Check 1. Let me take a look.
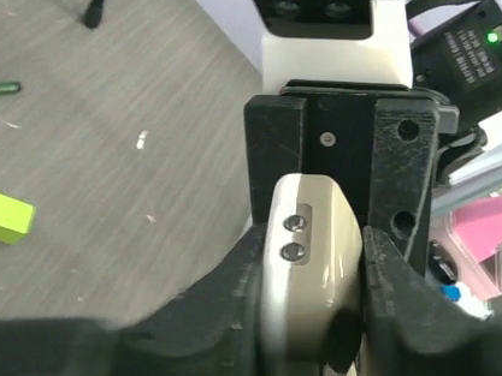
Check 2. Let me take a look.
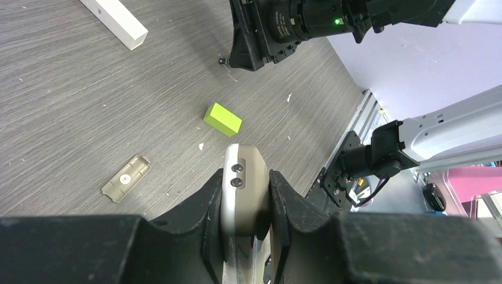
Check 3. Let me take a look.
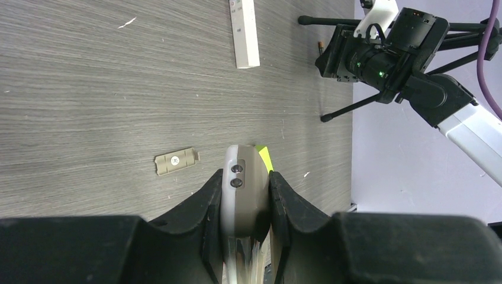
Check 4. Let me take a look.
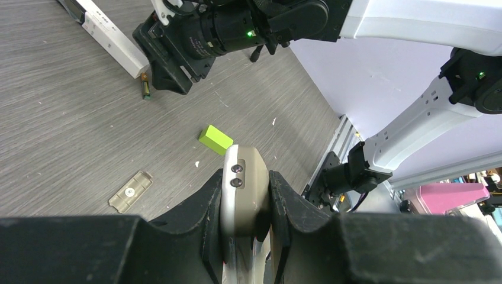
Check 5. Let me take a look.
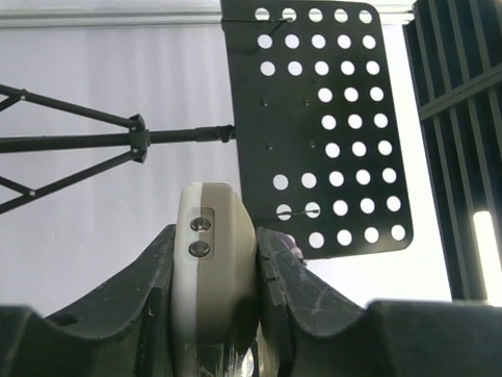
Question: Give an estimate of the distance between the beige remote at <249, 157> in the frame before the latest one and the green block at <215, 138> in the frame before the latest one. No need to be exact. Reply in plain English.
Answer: Best guess: 30 centimeters.

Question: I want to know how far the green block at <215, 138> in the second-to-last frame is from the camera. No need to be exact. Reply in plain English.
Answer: Roughly 41 centimeters from the viewpoint.

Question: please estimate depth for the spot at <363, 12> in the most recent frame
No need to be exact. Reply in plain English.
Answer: That's 73 centimeters.

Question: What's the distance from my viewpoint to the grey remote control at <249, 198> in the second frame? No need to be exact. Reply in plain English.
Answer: I'd say 10 centimeters.

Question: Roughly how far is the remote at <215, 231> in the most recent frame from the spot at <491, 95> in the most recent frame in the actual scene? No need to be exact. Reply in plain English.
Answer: They're about 276 centimeters apart.

